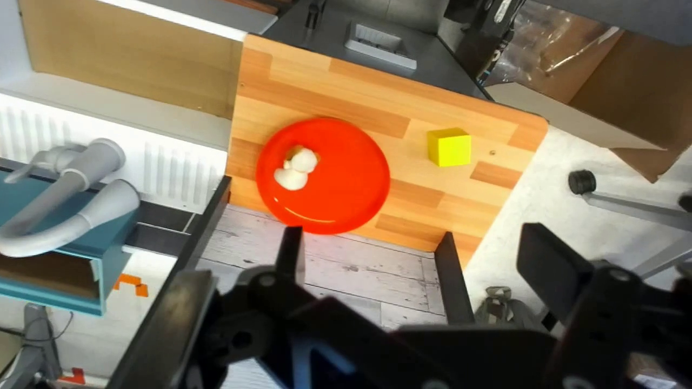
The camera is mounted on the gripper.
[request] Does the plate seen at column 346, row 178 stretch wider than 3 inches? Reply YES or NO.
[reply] YES
